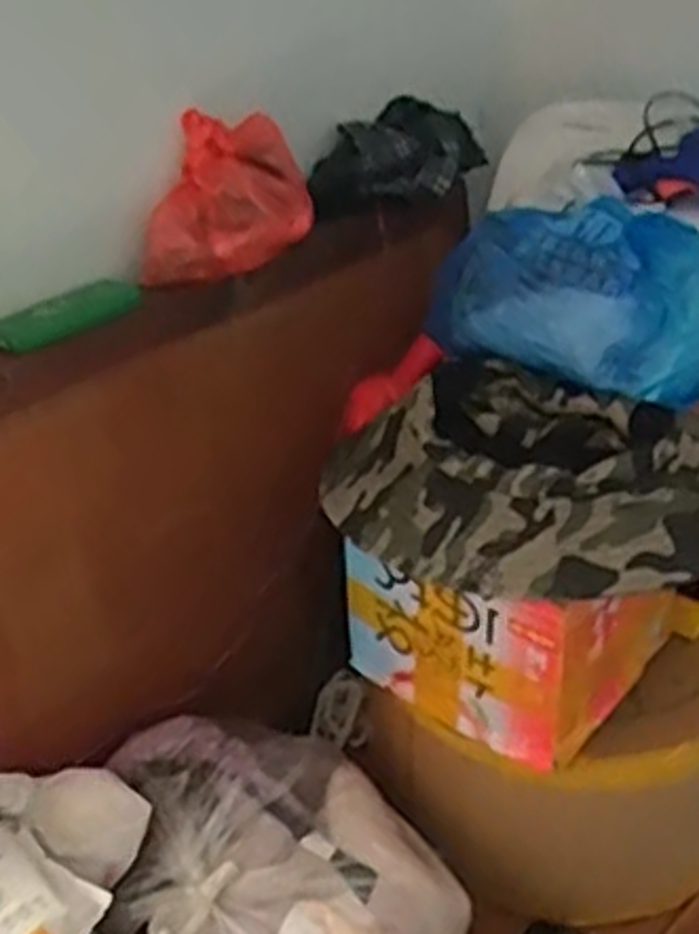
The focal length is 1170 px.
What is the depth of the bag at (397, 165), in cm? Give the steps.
Endpoints: (307, 182), (483, 148)
Real size ≈ 19.4 cm
Size in pixels = √((483 - 307)² + (182 - 148)²) = 179 px
Distance = focal length × real size / size in pixels = 1170 × 19.4 / 179 = 126.8 cm
